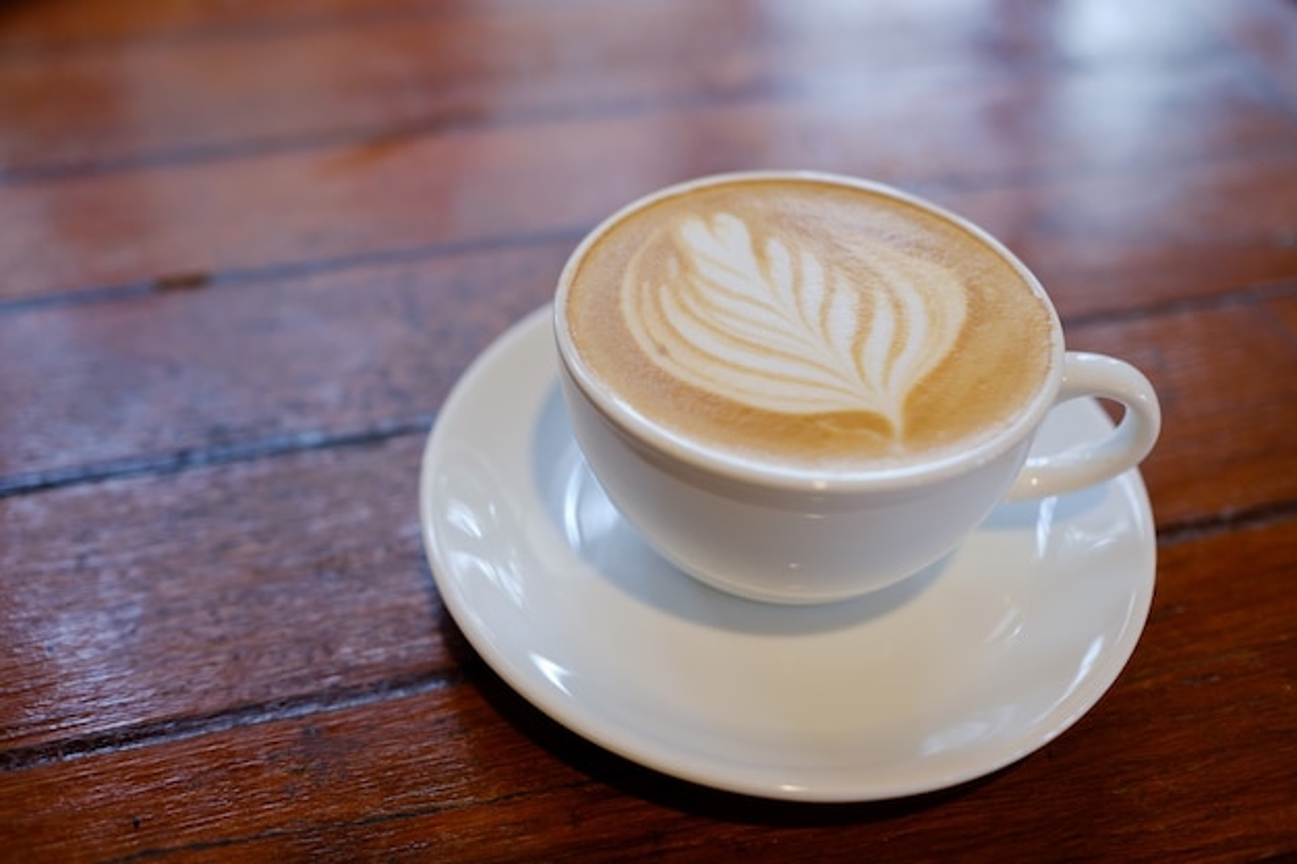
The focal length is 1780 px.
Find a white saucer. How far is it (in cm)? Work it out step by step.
Pixel: (757, 657)
Edge pixels: (427, 552), (1111, 676)
Span in the image = √((1111 - 427)² + (676 - 552)²) = 695 px
Physical span ≈ 14.6 cm
Distance from the camera = focal length · physical span / span in the image = 1780 · 14.6 / 695 = 37.4 cm
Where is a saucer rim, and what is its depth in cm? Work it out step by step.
Pixel: (680, 759)
Edge pixels: (425, 554), (1097, 703)
Span in the image = √((1097 - 425)² + (703 - 554)²) = 688 px
Physical span ≈ 13.6 cm
Distance from the camera = focal length · physical span / span in the image = 1780 · 13.6 / 688 = 35.2 cm
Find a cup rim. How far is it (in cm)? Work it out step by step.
Pixel: (777, 473)
Edge pixels: (558, 344), (1055, 394)
Span in the image = √((1055 - 558)² + (394 - 344)²) = 500 px
Physical span ≈ 9.6 cm
Distance from the camera = focal length · physical span / span in the image = 1780 · 9.6 / 500 = 34.2 cm
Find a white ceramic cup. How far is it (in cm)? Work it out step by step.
Pixel: (819, 508)
Edge pixels: (599, 483), (1150, 446)
Span in the image = √((1150 - 599)² + (483 - 446)²) = 552 px
Physical span ≈ 11.0 cm
Distance from the camera = focal length · physical span / span in the image = 1780 · 11.0 / 552 = 35.5 cm
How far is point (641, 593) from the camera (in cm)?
38.6
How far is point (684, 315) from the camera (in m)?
0.380
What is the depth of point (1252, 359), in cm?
46.4
